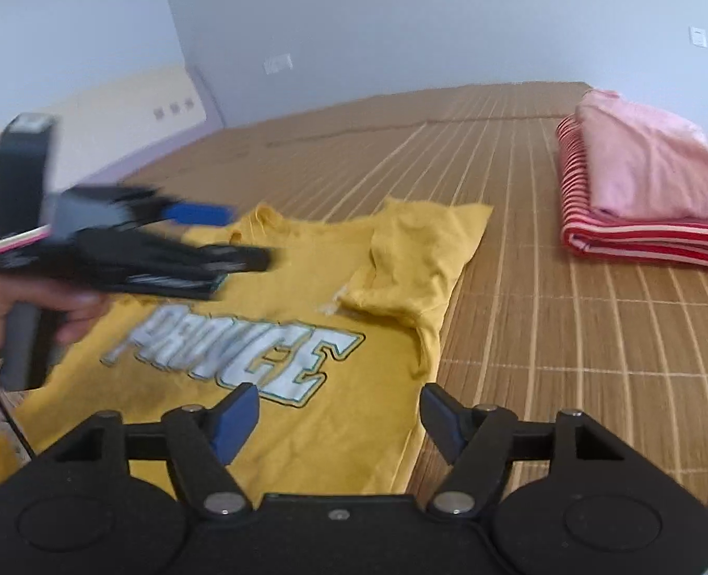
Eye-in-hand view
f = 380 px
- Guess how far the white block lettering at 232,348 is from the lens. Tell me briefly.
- Approximately 27 cm.
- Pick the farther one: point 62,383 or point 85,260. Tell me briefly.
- Point 62,383, by depth.
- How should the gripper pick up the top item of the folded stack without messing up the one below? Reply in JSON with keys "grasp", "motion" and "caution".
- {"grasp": "slide the jaws under the pink layer only and pinch all its folds together", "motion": "lift slowly straight up, keeping it level", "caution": "don't catch the striped fabric underneath"}
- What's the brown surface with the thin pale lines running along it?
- It's a slatted mat, bamboo-like in look, that the clothes are lying on.
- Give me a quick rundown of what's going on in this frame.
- A yellow shirt is being folded on a brown slatted mat, with one side already turned inward. A hand-held gripper is reaching in from the left, and a stack of folded pink and striped fabric sits on the right.
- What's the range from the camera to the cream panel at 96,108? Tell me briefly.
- It's about 140 cm away.
